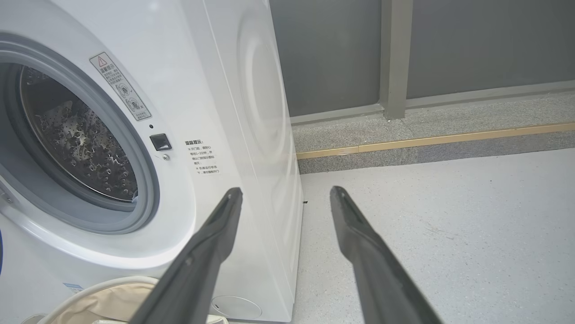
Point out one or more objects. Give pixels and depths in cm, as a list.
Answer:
- yellow strip [426, 141]: 88.1 cm
- post [392, 58]: 95.0 cm

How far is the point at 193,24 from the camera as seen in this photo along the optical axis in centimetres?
20.7

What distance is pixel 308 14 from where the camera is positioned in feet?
3.171

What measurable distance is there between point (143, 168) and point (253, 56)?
9.50 inches

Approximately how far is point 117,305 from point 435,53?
1.411m

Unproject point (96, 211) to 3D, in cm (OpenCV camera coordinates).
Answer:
(-37.6, 9.8, 43.0)

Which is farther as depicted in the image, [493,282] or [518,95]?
[518,95]

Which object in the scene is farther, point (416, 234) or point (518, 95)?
point (518, 95)

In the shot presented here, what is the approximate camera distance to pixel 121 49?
0.708ft

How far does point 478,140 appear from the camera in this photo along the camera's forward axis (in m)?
0.851

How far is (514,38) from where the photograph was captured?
0.915 metres

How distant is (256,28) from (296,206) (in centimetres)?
47.5

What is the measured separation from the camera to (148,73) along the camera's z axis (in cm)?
22.5

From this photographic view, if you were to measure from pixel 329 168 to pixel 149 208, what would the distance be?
2.492 feet

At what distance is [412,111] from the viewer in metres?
1.107

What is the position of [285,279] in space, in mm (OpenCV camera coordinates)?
(0, 238, 446)

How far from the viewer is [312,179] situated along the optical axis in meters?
0.968

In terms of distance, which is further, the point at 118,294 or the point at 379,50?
the point at 379,50
